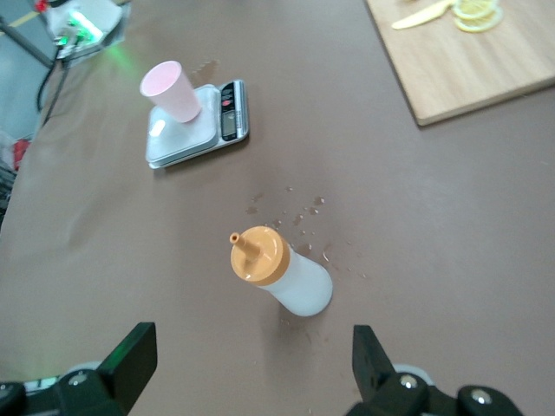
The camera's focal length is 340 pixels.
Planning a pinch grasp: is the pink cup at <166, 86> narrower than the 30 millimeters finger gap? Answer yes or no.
No

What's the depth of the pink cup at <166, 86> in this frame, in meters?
0.535 meters

